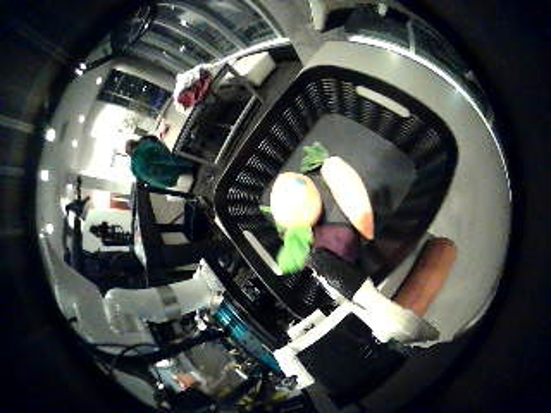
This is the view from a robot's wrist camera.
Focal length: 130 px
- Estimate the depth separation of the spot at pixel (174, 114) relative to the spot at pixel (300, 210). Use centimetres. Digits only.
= 102.9
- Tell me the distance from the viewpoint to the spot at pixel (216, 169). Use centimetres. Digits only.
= 158.4
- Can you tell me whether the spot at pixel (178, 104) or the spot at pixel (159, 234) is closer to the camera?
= spot at pixel (159, 234)
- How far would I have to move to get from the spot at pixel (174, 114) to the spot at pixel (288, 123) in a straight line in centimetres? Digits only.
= 194.3
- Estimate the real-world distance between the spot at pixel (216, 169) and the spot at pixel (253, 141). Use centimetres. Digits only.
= 155.9
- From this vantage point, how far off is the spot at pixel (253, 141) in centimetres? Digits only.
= 23.2
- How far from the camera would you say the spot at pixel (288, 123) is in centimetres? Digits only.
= 25.5
